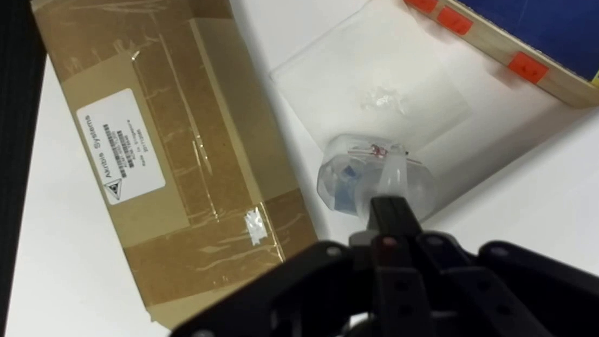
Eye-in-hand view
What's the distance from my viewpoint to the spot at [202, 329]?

8.9 centimetres

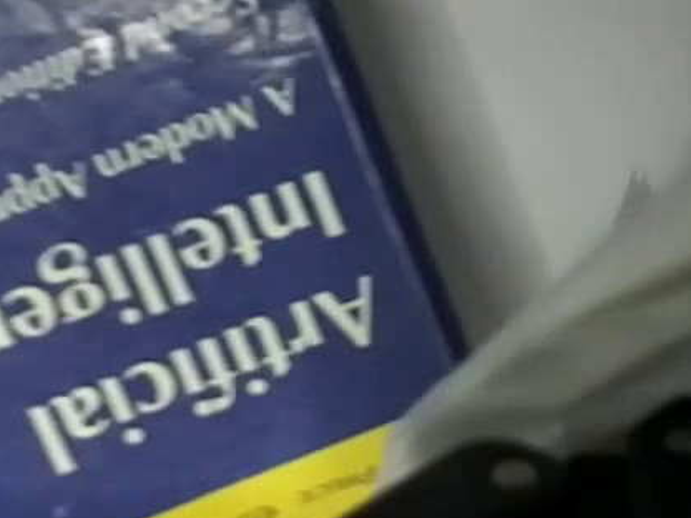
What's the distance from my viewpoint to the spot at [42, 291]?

27.7 centimetres

